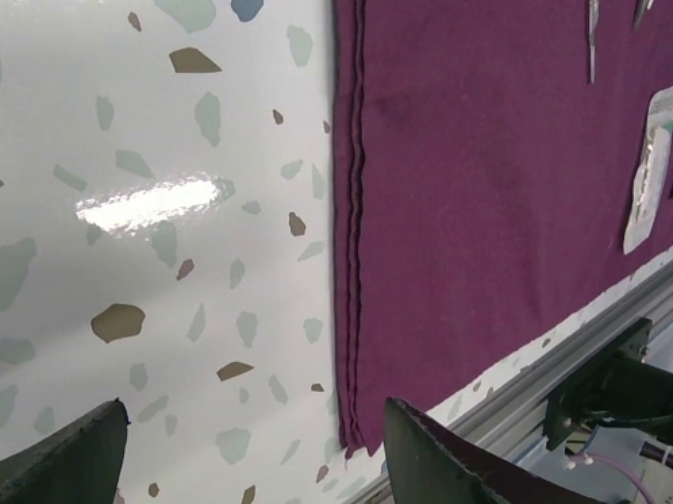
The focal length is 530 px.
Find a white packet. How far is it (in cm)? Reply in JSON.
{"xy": [664, 107], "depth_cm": 40.7}
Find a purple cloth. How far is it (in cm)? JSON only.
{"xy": [487, 165], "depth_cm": 28.0}
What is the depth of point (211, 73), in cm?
17.3
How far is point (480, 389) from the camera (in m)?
0.38
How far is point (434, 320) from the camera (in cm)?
29.9
